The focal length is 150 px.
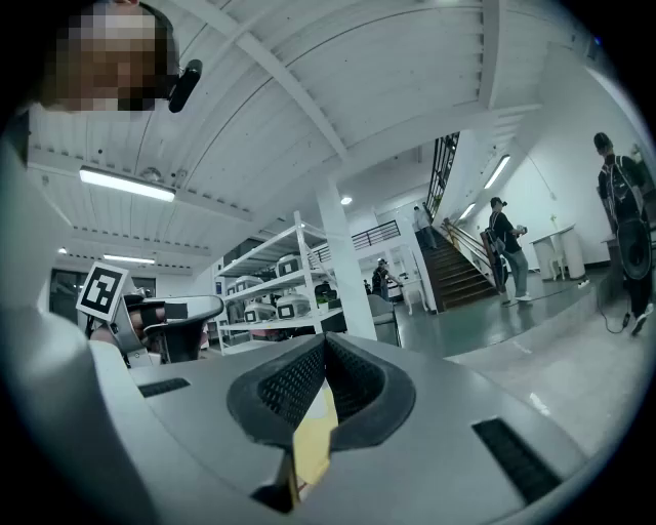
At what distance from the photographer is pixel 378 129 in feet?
4.880

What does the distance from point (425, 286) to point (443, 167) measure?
10.528 feet

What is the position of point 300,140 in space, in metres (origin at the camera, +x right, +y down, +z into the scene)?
(-0.317, -1.342, 1.494)

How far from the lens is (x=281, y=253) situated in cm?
191.1

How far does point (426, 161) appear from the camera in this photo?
17.261ft

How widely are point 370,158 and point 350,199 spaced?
497.5 cm

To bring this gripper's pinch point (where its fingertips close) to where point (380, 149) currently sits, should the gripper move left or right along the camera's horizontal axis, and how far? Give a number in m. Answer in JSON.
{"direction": "right", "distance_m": 0.634}

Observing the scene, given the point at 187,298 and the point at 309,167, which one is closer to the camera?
the point at 187,298

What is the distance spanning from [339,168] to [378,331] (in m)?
2.785

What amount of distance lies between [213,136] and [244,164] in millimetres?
509

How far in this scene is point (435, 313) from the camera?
8.731 feet

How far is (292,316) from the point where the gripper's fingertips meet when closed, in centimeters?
154.8

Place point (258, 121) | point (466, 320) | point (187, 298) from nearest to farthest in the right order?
point (187, 298)
point (258, 121)
point (466, 320)

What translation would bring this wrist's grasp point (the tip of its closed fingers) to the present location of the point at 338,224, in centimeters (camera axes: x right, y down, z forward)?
(12.0, -44.6, 160.1)

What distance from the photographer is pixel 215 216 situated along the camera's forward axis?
2.341 meters

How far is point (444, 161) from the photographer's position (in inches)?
118.39

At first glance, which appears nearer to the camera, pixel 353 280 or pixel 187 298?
pixel 187 298

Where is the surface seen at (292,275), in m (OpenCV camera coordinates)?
(-0.315, 0.143, 1.325)

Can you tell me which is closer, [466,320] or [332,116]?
[332,116]

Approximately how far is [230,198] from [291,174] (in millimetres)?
1027

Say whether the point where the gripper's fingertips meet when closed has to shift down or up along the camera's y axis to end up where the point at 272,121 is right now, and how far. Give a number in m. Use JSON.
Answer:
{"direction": "up", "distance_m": 1.418}

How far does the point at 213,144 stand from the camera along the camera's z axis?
46.54 inches

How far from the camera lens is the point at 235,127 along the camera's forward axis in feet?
3.648

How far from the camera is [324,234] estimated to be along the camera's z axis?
1.803 metres

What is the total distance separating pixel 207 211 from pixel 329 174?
1859 mm

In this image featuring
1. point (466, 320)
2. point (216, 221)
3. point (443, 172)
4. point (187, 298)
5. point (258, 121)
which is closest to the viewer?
point (187, 298)

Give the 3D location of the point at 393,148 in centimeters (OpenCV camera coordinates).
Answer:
(76.6, -132.1, 153.2)
